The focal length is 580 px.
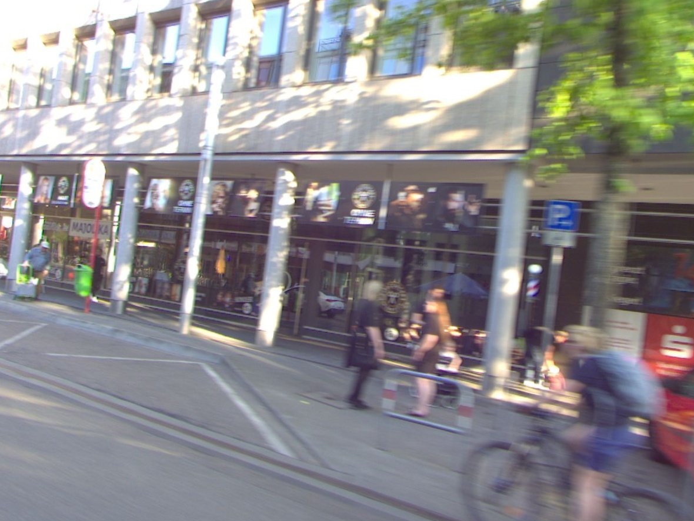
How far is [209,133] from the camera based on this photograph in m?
13.0

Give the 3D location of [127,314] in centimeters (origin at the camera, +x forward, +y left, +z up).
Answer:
(1588, 590, -142)

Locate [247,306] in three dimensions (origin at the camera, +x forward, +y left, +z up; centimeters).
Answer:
(1704, 289, -131)

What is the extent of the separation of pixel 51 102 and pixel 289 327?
9.33 m

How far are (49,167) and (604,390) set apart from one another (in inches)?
732

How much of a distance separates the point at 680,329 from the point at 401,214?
572 centimetres

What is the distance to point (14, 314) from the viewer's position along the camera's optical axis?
13.5 meters

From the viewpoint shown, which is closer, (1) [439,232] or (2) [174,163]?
(1) [439,232]

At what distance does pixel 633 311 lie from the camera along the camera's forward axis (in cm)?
1121

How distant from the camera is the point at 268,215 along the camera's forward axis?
1288 cm

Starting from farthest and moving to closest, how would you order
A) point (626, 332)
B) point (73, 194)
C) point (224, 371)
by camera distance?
point (73, 194) > point (626, 332) > point (224, 371)

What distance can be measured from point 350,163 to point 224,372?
476cm

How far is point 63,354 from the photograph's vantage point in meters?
9.33

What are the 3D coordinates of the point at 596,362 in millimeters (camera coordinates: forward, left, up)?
(3792, -1673, -656)

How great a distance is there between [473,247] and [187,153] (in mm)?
7924

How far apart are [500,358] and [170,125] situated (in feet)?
31.3

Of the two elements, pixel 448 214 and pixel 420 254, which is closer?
pixel 448 214

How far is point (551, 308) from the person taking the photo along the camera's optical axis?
1215 cm

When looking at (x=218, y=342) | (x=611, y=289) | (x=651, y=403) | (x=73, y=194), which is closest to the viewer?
(x=651, y=403)

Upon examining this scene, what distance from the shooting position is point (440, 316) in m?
7.78

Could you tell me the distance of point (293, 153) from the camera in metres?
12.2

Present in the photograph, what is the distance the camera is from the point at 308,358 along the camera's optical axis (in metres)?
11.5

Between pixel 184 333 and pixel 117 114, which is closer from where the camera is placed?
pixel 184 333
